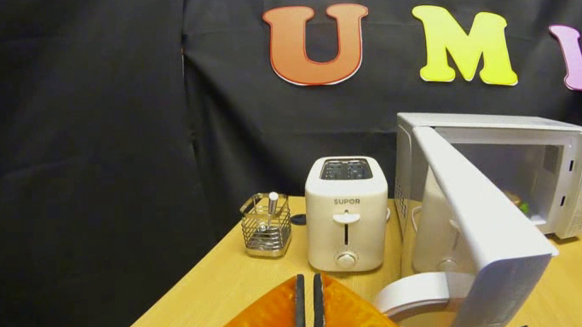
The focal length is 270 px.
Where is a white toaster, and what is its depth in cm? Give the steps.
Pixel: (348, 184)
Endpoints: (306, 213), (387, 213)
Span in the image = 387 - 306 = 81 px
Actual span ≈ 11.6 cm
Depth = focal length × actual span / span in the image = 270 × 11.6 / 81 = 38.7 cm
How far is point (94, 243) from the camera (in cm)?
50.1
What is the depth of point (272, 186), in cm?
84.3
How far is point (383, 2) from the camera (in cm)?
70.2
